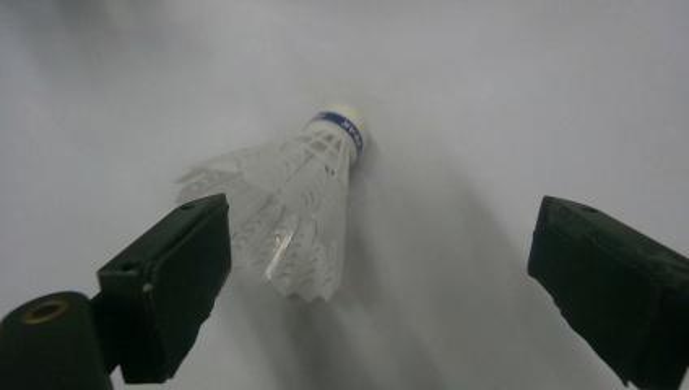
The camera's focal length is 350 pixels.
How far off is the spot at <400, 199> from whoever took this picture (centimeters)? The distance between the lens and the spot at <400, 199> is 16.5 cm.
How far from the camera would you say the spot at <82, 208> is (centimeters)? Along the camera's viewing axis, the spot at <82, 208> is 14.7 cm out.
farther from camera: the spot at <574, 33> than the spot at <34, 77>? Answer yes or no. Yes.
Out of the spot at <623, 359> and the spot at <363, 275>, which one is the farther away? In this photo, of the spot at <623, 359> and the spot at <363, 275>, the more distant one is the spot at <363, 275>.
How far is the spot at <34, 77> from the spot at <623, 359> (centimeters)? Between the spot at <34, 77> and the spot at <623, 359>, the distance is 23.8 cm.
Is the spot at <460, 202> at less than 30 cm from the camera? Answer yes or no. Yes.
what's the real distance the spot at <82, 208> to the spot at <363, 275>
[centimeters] The actual distance between the spot at <82, 208> and the spot at <363, 275> is close to 12.2 cm.
